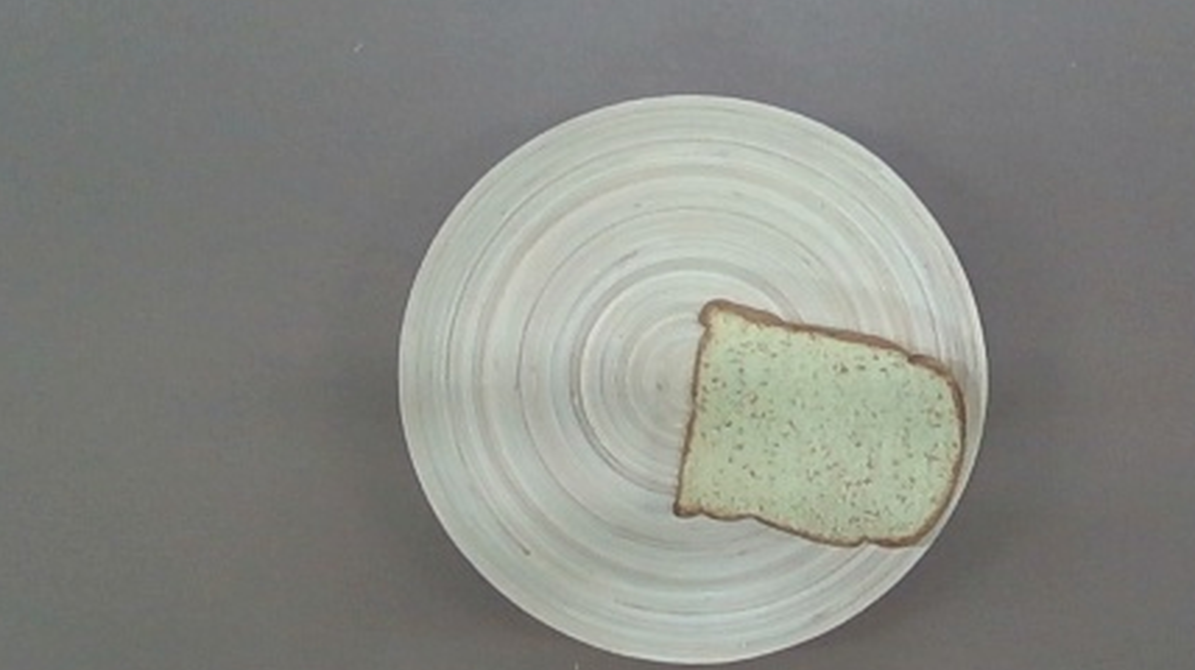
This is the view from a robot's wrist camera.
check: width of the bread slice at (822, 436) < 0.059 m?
No.

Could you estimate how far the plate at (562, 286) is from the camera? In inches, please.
~21.9 in.

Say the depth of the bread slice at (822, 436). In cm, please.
~54.9 cm.

